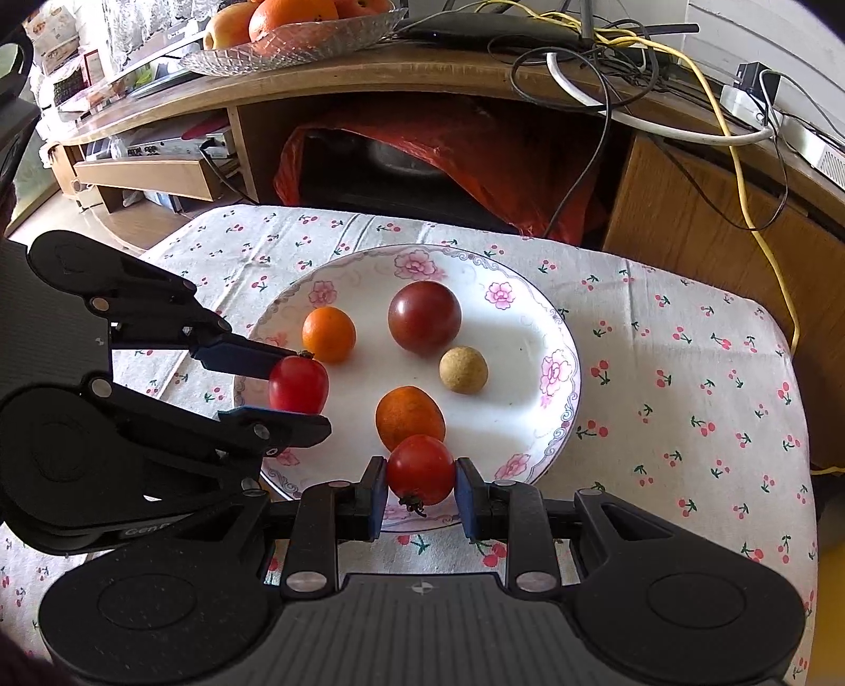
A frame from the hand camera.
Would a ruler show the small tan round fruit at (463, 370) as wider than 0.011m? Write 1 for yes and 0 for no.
1
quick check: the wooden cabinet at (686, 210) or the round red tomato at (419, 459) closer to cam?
the round red tomato
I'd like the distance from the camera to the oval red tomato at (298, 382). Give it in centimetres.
around 17.1cm
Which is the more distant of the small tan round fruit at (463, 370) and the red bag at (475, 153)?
the red bag
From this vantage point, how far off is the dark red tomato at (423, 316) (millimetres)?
around 209mm
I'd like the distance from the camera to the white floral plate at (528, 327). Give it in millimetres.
around 225mm
